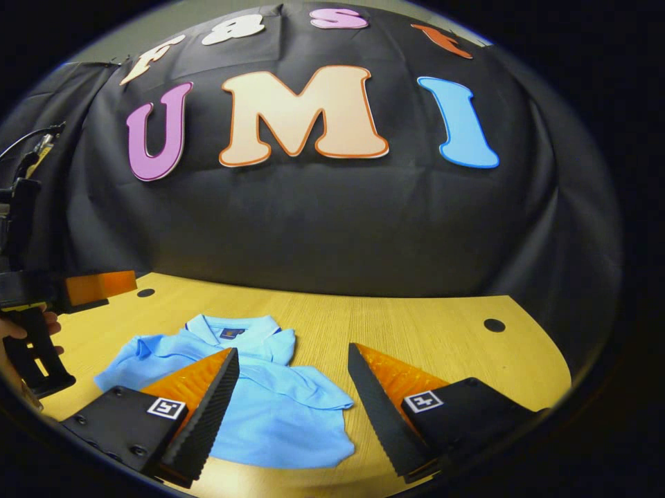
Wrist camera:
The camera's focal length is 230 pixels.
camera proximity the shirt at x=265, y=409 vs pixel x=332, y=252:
shirt at x=265, y=409
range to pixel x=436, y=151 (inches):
16.3
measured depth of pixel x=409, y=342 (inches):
13.5
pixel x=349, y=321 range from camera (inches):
15.9
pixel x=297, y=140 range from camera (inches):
16.0
